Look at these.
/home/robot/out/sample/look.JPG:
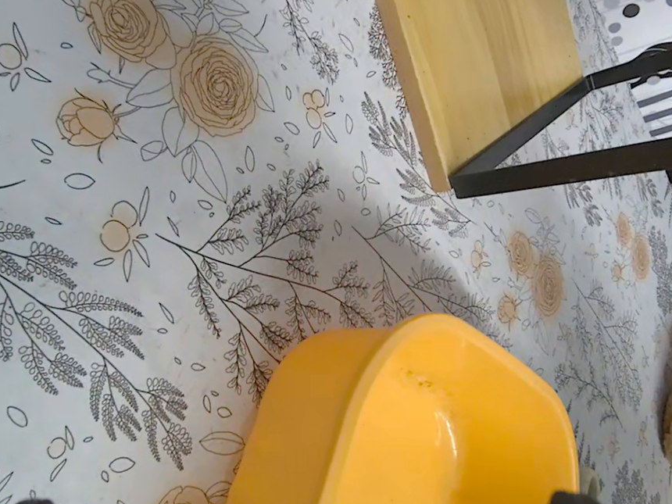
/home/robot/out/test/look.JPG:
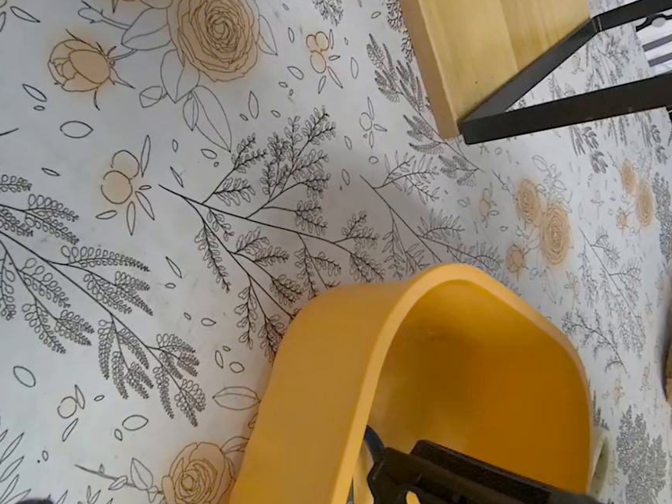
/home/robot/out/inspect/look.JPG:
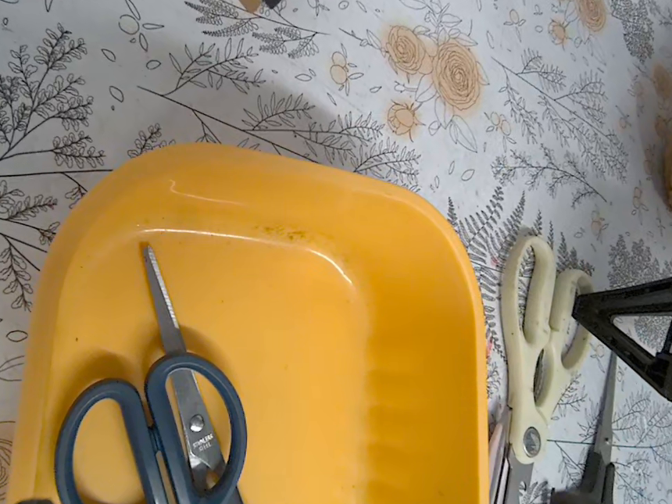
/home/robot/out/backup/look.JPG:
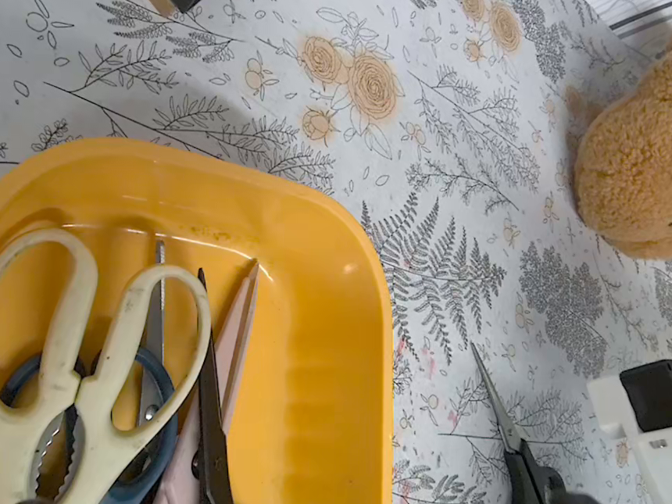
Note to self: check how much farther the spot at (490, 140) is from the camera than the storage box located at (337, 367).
Depth difference is 16.2 cm.
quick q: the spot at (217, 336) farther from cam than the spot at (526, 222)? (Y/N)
N
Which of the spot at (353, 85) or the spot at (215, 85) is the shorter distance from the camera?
The spot at (215, 85) is closer.
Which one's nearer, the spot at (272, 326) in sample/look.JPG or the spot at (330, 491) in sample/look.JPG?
That would be the spot at (330, 491) in sample/look.JPG.
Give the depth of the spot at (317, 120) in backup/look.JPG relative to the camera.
I'd estimate 30.3 cm.
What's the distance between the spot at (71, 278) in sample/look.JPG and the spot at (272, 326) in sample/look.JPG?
Around 8.6 cm, point to point.
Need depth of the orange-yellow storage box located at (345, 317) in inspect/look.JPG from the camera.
Somewhere near 25.5 cm.
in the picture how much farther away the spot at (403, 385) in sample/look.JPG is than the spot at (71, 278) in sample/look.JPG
10.3 cm more distance.
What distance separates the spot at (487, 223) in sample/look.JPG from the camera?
The depth is 34.1 cm.
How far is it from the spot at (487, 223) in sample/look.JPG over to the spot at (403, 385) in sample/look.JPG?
About 12.1 cm.
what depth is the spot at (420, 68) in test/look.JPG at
Maybe 28.0 cm.
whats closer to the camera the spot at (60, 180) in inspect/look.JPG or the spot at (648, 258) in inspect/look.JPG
The spot at (60, 180) in inspect/look.JPG is in front.
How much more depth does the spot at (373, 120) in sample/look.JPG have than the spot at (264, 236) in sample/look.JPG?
Approximately 4.8 cm.
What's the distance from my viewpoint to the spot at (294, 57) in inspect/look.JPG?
The spot at (294, 57) in inspect/look.JPG sits about 25.5 cm away.
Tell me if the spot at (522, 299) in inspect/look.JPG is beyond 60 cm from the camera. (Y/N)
N
